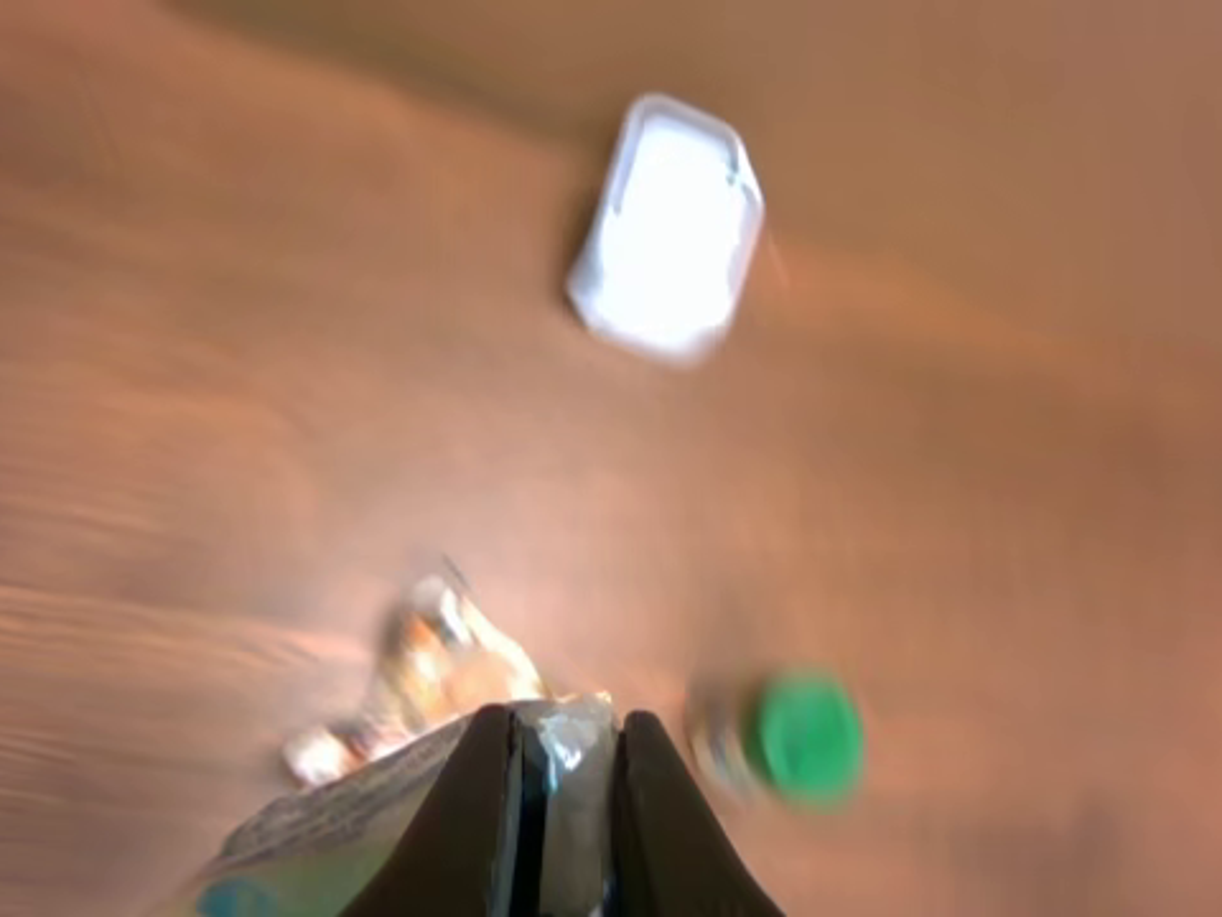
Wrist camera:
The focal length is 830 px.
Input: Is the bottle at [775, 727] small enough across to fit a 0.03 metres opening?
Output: no
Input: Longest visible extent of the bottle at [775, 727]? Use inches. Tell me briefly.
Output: The longest side of the bottle at [775, 727] is approximately 4.2 inches.
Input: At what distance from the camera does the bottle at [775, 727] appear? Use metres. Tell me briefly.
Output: The bottle at [775, 727] lies at roughly 0.448 metres from the camera.
